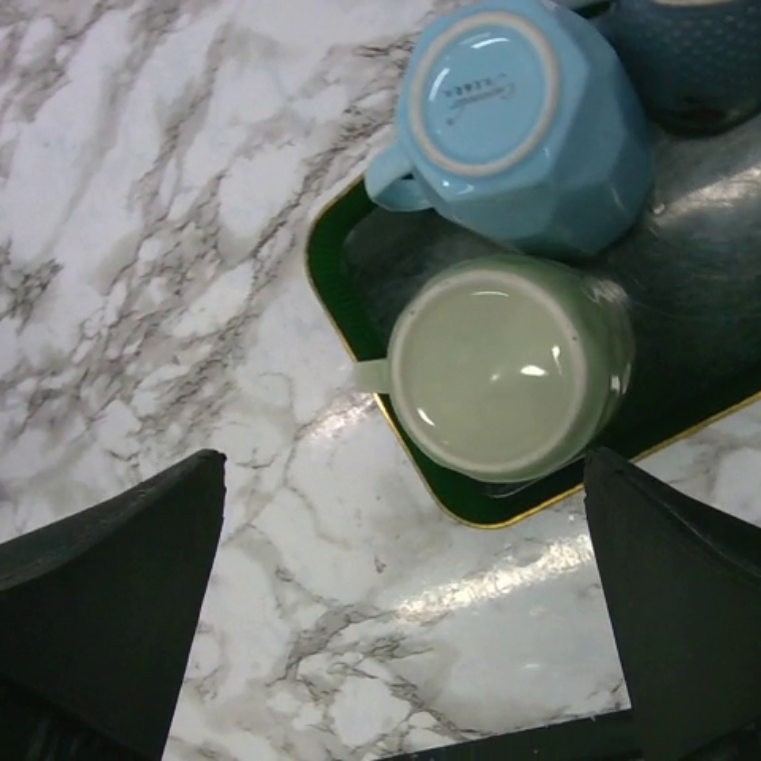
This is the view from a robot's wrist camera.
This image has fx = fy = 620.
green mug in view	yes
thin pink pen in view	no
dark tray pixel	(757, 316)
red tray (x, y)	no red tray visible
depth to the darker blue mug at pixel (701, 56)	7.9 in
